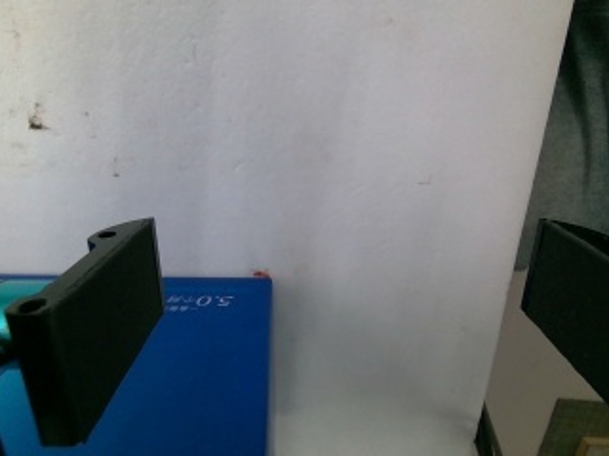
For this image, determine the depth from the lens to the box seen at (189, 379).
15.2 cm from the camera.

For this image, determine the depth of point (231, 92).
20.0 cm from the camera.

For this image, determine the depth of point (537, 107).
21.1 cm from the camera.

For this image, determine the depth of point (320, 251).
23.0 cm from the camera.

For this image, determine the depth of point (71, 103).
19.7 cm from the camera.

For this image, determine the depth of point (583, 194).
32.5 cm from the camera.

